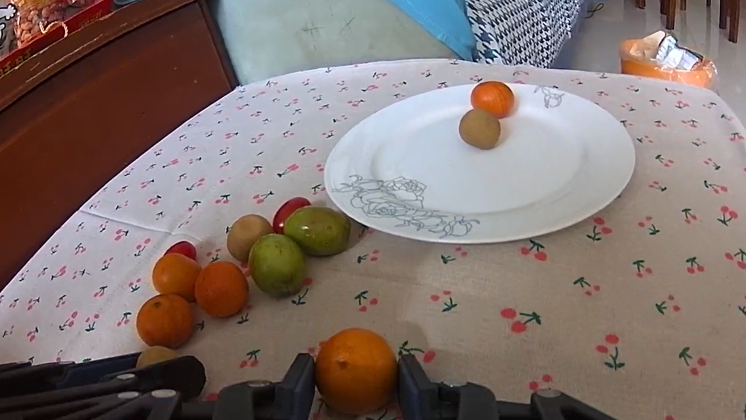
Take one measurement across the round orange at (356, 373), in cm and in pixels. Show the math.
True span ≈ 3.0 cm
Endpoints: (354, 328), (358, 415)
Apparent span = √((358 - 354)² + (415 - 328)²) = 87 px
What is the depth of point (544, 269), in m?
0.190
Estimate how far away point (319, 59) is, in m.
0.478
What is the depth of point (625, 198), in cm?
20.8
